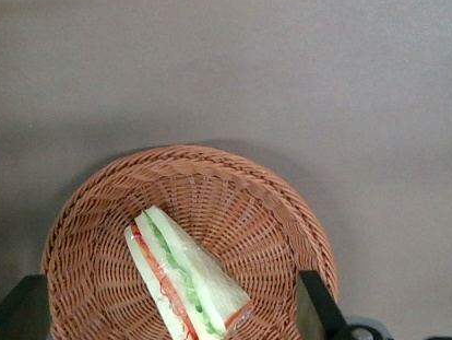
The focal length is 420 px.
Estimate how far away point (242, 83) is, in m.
0.438
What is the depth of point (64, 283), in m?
0.435
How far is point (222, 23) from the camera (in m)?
0.429
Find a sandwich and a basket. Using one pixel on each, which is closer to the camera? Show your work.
Sandwich: at (201, 304), depth ≈ 36.4 cm
Basket: at (237, 209), depth ≈ 44.6 cm
Comparison: 36.4 < 44.6
Closer: sandwich
